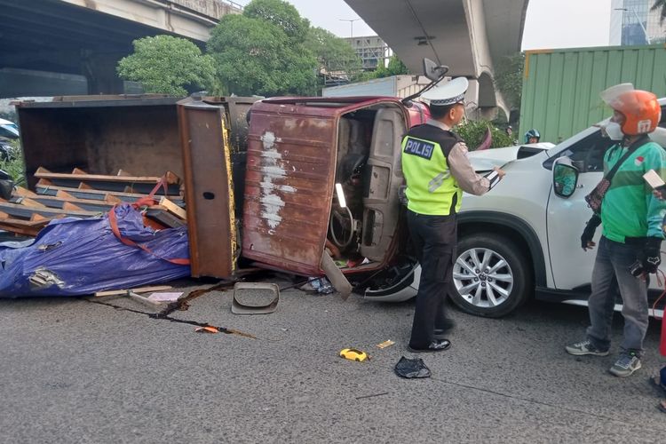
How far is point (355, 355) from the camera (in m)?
3.945
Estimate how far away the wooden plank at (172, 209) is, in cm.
578.1
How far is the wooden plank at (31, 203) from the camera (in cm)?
660.9
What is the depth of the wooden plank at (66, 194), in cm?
664.8
